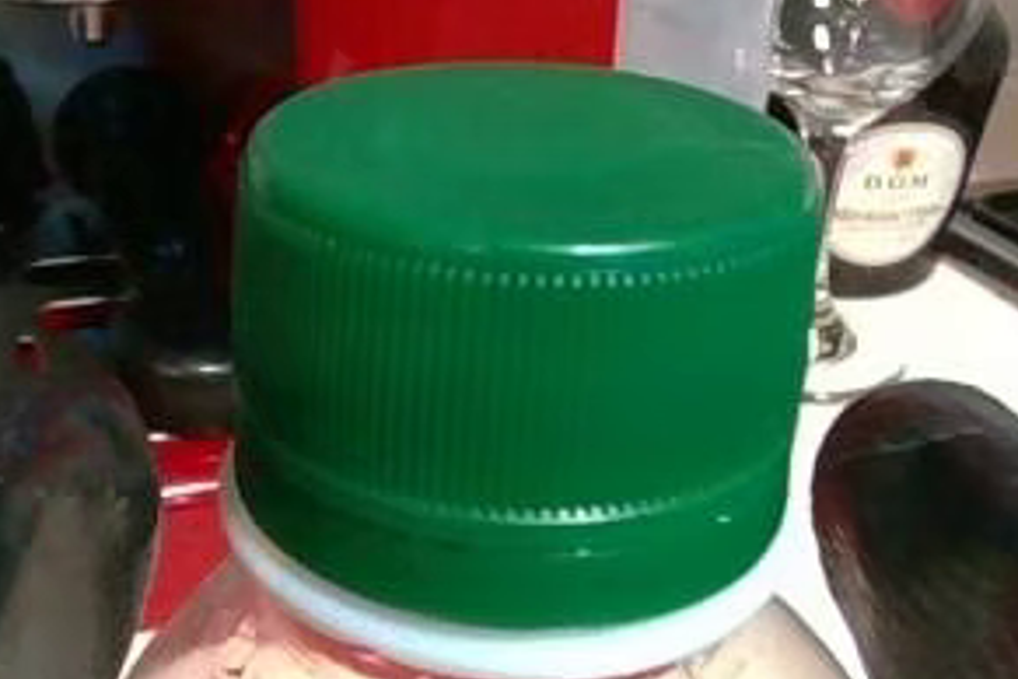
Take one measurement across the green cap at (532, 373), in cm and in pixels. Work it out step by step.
Physical span ≈ 3.1 cm
Edge pixels: (231, 344), (798, 400)
Span in the image = √((798 − 231)² + (400 − 344)²) = 570 px
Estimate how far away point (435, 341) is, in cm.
6.5
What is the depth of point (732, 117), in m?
0.085
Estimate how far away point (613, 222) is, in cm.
6.6
